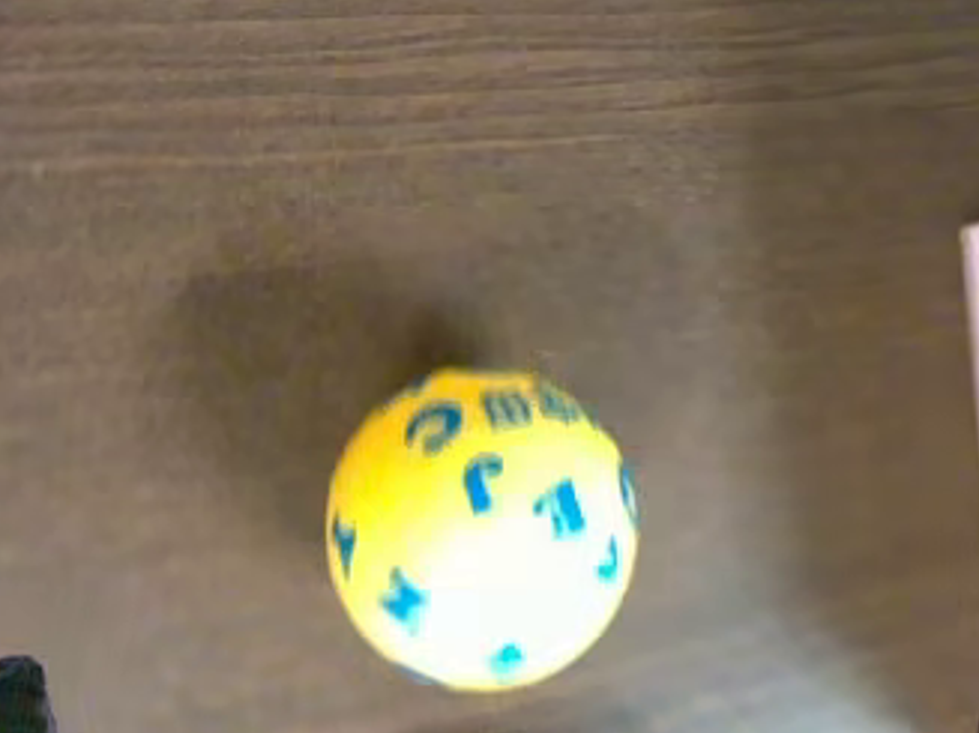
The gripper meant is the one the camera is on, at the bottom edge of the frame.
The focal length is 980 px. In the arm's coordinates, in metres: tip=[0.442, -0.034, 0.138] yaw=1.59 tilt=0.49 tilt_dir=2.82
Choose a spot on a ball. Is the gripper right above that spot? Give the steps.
Ball: pixel (483, 513)
Spot straight below the gripper: (447, 545)
Offset right in the picture ≈ 0.007 m
Offset up in the picture ≈ 0.006 m
Picture right, in the arm's axes = (cos(yaw), sin(yaw)) = (cos(1.59), sin(1.59)) = (-0.019, 1.000)
Picture up, in the arm's axes = (-sin(yaw), cos(yaw)) = (-1.000, -0.019)
Move = offset right * picture right + offset up * picture up = 0.007 * (-0.019, 1.000) + 0.006 * (-1.000, -0.019) = (-0.006, 0.007) m
Target = tip + move = (0.442, -0.034) + (-0.006, 0.007) = (0.436, -0.027) m
Length of the move = sqrt((-0.006)^2 + 0.007^2) = 0.009 m
Lined up (within 0.02 m)? 0.009 < 0.02, so yes
